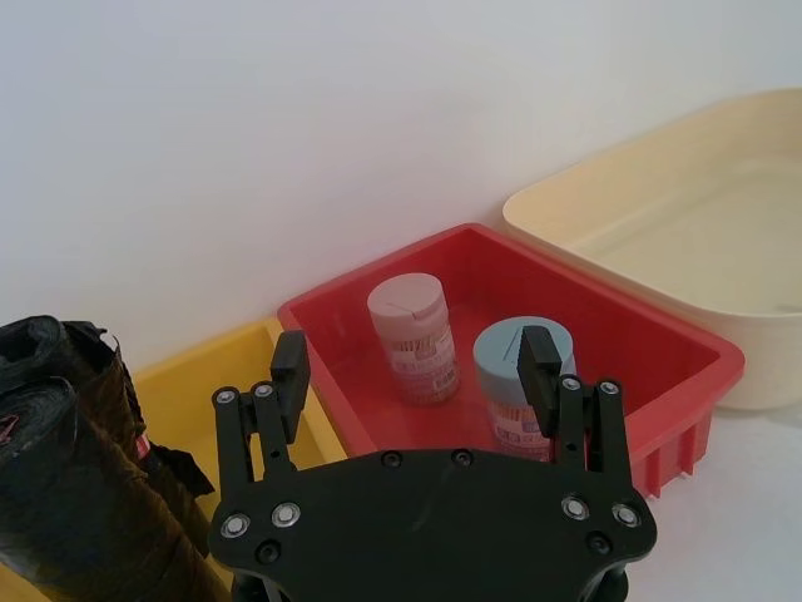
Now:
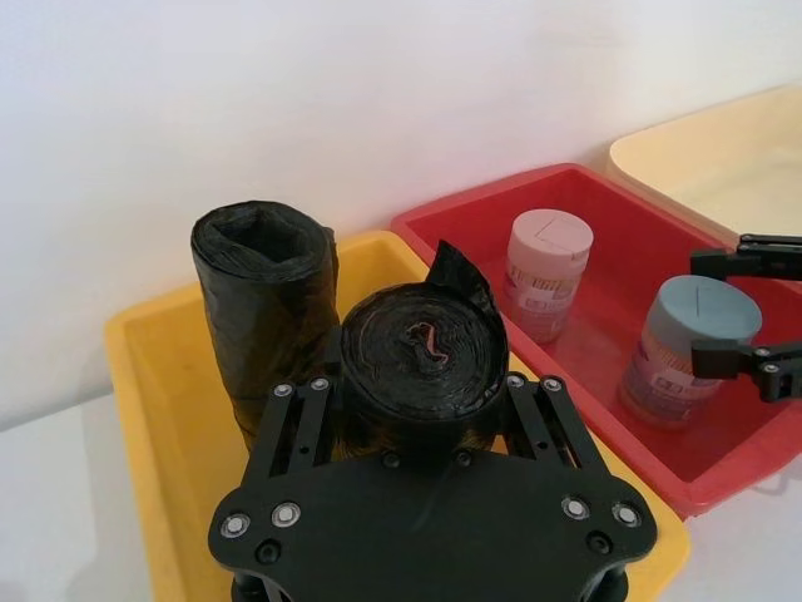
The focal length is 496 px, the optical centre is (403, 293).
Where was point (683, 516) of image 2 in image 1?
hidden
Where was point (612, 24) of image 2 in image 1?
[465, 94]
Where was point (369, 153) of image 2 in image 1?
[250, 253]
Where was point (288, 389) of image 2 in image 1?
on the gripper
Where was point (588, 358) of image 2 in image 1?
[477, 414]
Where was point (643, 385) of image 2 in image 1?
[495, 437]
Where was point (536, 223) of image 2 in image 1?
[391, 289]
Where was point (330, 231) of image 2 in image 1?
[90, 332]
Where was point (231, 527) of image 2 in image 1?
on the gripper
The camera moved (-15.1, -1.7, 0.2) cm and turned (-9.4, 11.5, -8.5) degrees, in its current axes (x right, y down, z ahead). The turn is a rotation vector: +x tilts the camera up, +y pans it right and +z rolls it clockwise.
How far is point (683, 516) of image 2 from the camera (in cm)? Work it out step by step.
Match in image 1: hidden, so can't triangulate
Depth ≈ 19.4 cm
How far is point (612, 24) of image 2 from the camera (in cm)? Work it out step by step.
Match in image 1: (465, 94)
Lens distortion: small
Without the rotation = (465, 94) rotated by (9.4, -11.5, 8.5) degrees = (403, 0)
Shift in x = 403 − 612 = -209 px
Pixels from centre = 403 − 403 = 0 px
Depth = (focal length × move right − pixels from centre × move ahead) / shift = (496 × (-15.1) − 0 × 0.2) / (-209) = (-7489.6 − 0) / (-209) = -7489.6 / (-209) = 35.8 cm
